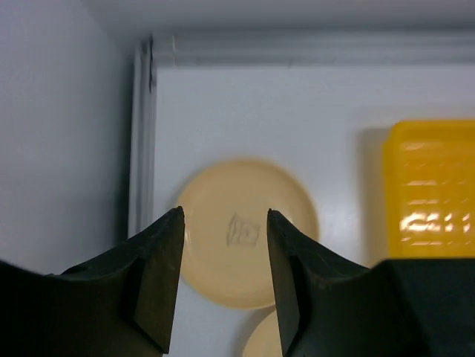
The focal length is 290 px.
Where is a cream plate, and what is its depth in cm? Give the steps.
Position in the image: (226, 202)
Opposite edges: (199, 291), (279, 168)
Apparent span = √((279 - 199)² + (291 - 168)²) = 147 px
True span ≈ 21.3 cm
Depth = focal length × true span / apparent span = 290 × 21.3 / 147 = 42.0 cm
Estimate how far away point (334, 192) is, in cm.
42.7
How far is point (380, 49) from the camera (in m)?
0.44
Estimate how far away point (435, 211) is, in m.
0.42
